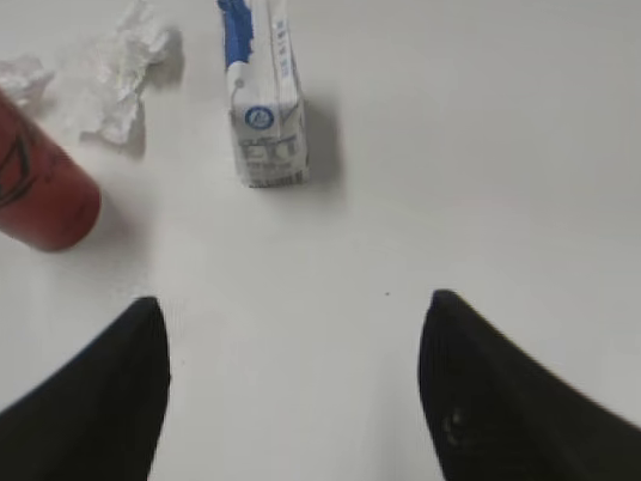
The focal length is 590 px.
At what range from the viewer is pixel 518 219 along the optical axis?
1.188ft

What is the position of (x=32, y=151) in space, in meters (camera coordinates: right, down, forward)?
(-0.134, -0.041, 0.269)

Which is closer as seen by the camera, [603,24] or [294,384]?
[294,384]

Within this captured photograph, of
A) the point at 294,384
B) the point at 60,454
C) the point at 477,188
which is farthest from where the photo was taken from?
the point at 477,188

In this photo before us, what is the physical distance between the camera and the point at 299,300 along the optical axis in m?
0.347

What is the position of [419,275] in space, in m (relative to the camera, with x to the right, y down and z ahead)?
(0.059, 0.021, 0.352)

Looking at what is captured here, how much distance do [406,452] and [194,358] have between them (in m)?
0.128

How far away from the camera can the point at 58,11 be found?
1.316 feet

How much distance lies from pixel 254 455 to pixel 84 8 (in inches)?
12.44

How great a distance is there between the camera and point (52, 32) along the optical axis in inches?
15.61

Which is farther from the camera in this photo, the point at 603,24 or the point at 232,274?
the point at 603,24

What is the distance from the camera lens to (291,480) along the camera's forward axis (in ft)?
1.056

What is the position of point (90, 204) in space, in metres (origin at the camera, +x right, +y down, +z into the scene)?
(-0.136, -0.022, 0.344)

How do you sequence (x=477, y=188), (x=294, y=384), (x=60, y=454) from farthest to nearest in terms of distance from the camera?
(x=477, y=188)
(x=294, y=384)
(x=60, y=454)

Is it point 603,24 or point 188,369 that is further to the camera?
point 603,24

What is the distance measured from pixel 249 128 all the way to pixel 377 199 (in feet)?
0.371

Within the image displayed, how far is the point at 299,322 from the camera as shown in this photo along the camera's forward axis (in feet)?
1.128

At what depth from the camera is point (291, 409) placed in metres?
0.331

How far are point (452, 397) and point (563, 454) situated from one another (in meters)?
0.034

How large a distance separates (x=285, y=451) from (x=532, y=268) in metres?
0.178

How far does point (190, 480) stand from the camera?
0.321m

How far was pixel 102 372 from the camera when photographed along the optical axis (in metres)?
0.088

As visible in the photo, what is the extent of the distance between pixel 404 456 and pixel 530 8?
0.302m
